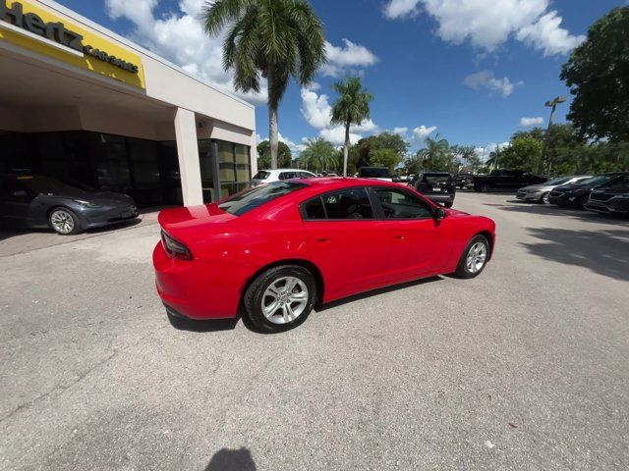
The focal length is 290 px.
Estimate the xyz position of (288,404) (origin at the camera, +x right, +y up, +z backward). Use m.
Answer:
(-0.18, -1.20, -2.04)

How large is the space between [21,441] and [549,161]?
73.4 metres

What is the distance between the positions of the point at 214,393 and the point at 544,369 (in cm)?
266

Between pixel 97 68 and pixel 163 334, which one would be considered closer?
pixel 163 334

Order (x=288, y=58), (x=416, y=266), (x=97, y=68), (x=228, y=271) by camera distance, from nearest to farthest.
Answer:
(x=228, y=271), (x=416, y=266), (x=97, y=68), (x=288, y=58)

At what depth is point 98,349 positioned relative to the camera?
2604mm

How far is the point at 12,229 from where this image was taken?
23.7ft

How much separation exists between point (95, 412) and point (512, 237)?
8274 millimetres

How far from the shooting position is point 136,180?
1138cm

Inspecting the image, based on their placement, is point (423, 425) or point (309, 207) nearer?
point (423, 425)

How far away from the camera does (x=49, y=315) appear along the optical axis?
318 cm

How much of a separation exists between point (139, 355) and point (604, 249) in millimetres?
8464

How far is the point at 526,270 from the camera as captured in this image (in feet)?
15.6

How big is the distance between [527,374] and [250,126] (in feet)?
47.9

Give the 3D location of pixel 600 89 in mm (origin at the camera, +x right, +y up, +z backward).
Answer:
(18817, 9586, -18891)

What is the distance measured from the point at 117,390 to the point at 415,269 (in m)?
3.20

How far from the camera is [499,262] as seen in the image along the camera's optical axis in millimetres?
5117

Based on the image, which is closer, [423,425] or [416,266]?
[423,425]

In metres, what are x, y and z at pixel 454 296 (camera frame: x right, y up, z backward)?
(1.80, -0.79, -3.69)

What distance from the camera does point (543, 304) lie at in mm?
3549

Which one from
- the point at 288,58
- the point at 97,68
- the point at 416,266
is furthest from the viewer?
the point at 288,58

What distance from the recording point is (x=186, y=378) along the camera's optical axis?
7.45 feet

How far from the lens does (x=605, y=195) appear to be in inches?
400
